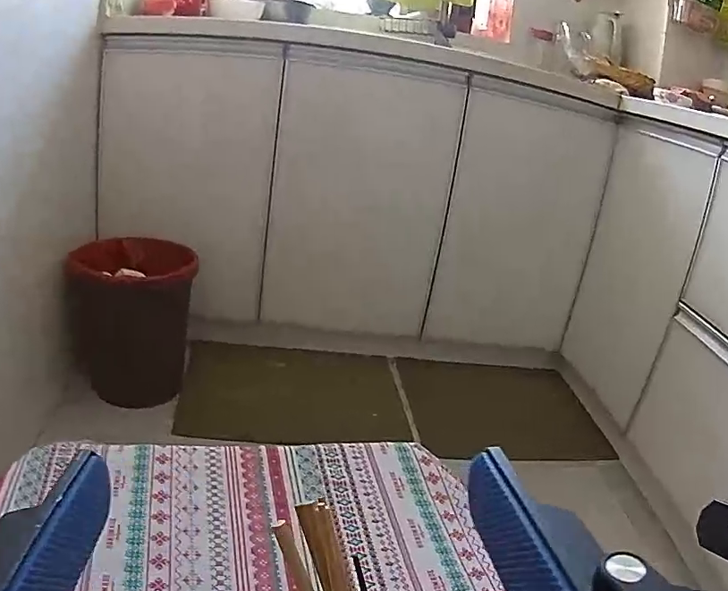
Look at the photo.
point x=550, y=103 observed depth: 119.7 cm.
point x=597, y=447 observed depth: 121.5 cm.
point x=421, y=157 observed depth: 121.6 cm.
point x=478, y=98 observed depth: 117.7 cm.
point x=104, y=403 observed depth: 106.1 cm.
